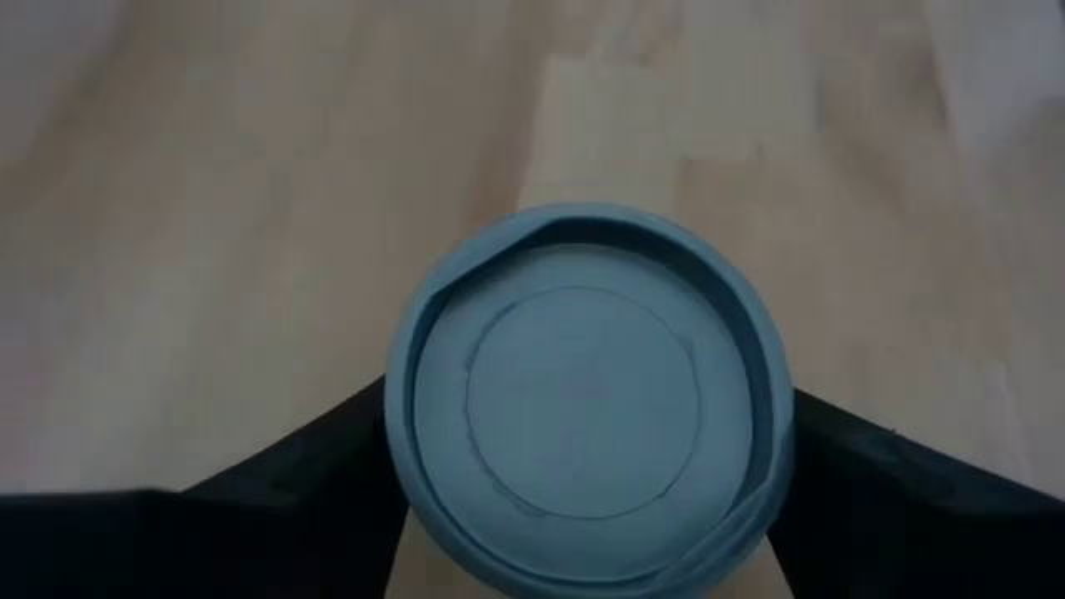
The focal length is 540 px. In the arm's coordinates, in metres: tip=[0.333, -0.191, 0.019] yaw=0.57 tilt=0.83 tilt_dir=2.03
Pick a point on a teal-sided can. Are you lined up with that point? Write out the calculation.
Teal-sided can: pixel (591, 410)
Where the gripper would land if lowered vertically: (586, 398)
Gap right in the image ≈ -0.003 m
Gap up in the image ≈ -0.007 m
Image right, in the arm's axes = (cos(yaw), sin(yaw)) = (cos(0.57), sin(0.57)) = (0.842, 0.540)
Image up, in the arm's axes = (-sin(yaw), cos(yaw)) = (-0.540, 0.842)
Move = gap right × image right + gap up × image up = -0.003 × (0.842, 0.540) + (-0.007) × (-0.540, 0.842) = (0.001, -0.008) m
Target = tip + move = (0.333, -0.191) + (0.001, -0.008) = (0.334, -0.199) m
Length of the move = √(0.001² + (-0.008)²) = 0.008 m
Lined up (within 0.02 m)? 0.008 < 0.02, so yes
